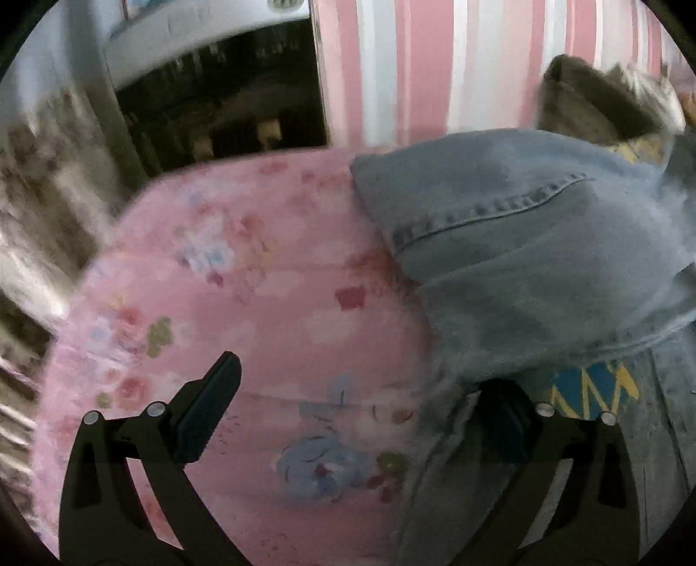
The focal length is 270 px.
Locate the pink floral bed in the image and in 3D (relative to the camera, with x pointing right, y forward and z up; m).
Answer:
(261, 283), at (-0.056, 0.167, -0.003)

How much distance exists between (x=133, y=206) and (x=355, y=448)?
369 mm

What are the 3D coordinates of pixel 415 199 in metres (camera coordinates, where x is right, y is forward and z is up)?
(0.039, 0.149, 0.047)

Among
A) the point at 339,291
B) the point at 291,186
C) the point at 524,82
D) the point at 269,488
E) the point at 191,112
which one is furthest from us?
the point at 524,82

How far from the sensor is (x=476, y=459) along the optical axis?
0.292 ft

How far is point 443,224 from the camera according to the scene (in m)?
0.131

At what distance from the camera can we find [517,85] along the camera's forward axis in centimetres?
49.8

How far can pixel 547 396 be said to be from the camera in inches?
3.76

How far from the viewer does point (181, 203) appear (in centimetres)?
24.1

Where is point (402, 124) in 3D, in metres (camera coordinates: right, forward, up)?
(0.150, 0.649, 0.430)

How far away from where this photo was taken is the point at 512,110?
56.6 centimetres

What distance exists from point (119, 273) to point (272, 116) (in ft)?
1.115

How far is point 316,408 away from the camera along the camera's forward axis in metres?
0.117

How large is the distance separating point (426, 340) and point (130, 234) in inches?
12.02

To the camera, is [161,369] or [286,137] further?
[286,137]

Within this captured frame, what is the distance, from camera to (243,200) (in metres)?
0.229

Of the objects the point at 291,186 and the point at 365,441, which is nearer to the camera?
the point at 365,441

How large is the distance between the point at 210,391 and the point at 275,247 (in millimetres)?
123
